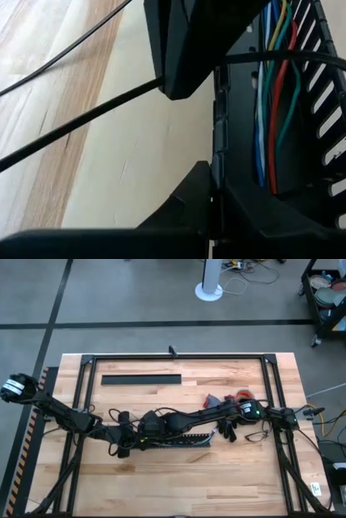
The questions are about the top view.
What's the distance from my viewpoint to pixel column 236, row 190?
Answer:
77 mm or so.
I'd like to know the distance between pixel column 201, row 180 and pixel column 104, row 190.
Answer:
My estimate is 80 mm.
how about pixel column 201, row 180, is it farther than 200 mm from the camera
Reply YES or NO.
Answer:
NO
Let me check the distance from pixel column 160, row 51 to pixel column 236, row 190.
Answer:
~63 mm
